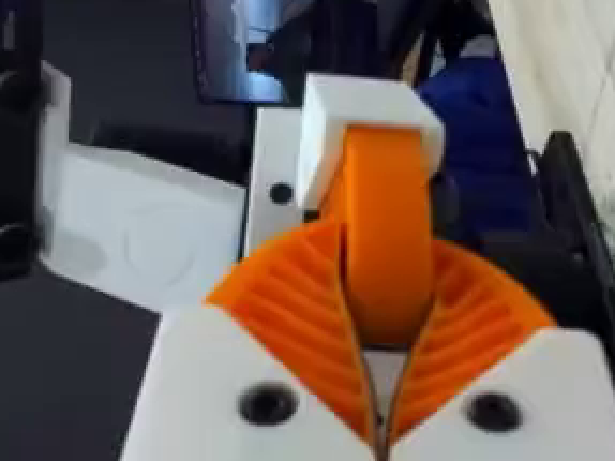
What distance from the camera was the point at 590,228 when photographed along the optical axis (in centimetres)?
43.3

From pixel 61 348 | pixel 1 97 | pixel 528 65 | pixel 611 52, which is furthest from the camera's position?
pixel 61 348

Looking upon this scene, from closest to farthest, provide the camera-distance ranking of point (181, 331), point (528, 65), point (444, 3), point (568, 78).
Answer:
point (181, 331)
point (568, 78)
point (528, 65)
point (444, 3)

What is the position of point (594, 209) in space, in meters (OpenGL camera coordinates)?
(0.166, 0.012, -0.443)

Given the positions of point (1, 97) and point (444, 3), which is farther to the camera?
point (444, 3)

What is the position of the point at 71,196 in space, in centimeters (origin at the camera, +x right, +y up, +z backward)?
(-9.3, 1.4, -31.6)

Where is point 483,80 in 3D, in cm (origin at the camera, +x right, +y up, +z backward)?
(34.2, 29.2, -149.0)

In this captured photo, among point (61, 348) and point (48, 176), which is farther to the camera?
point (61, 348)

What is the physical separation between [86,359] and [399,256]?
1.921 m

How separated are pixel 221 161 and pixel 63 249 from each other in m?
0.076

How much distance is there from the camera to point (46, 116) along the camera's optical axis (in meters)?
0.315

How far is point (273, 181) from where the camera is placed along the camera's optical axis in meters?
0.277

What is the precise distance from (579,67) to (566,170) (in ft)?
0.216

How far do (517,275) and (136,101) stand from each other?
2.306m

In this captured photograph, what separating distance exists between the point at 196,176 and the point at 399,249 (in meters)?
0.154

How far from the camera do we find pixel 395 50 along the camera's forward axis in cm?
113.8

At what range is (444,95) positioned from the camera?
4.869 ft

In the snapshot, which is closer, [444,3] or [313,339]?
[313,339]

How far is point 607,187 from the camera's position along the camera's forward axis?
42.8 cm

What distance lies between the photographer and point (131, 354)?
1.992 metres

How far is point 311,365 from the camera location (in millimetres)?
154

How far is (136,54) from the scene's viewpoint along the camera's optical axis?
2.539 m

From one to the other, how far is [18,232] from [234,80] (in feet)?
6.330
